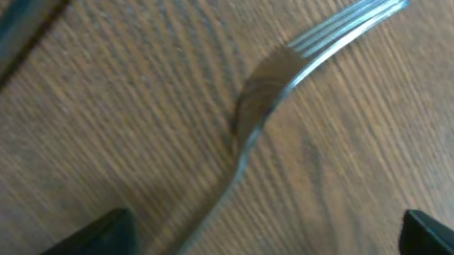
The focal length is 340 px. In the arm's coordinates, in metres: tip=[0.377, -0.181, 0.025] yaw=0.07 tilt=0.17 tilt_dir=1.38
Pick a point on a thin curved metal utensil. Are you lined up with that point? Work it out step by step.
Thin curved metal utensil: at (298, 58)
Going straight down, the gripper lands at: (259, 168)
Error right in the image ≈ 0.013 m
Error up in the image ≈ 0.042 m
Image right, in the arm's axes = (cos(yaw), sin(yaw)) = (cos(0.07), sin(0.07)) = (0.998, 0.070)
Image up, in the arm's axes = (-sin(yaw), cos(yaw)) = (-0.070, 0.998)
Move = error right · image right + error up · image up = 0.013 · (0.998, 0.070) + 0.042 · (-0.070, 0.998) = (0.010, 0.043) m
Target = tip + move = (0.377, -0.181) + (0.010, 0.043) = (0.387, -0.138) m
Length of the move = √(0.010² + 0.043²) = 0.044 m
Lined up (within 0.02 m)? 0.044 ≥ 0.02, so no
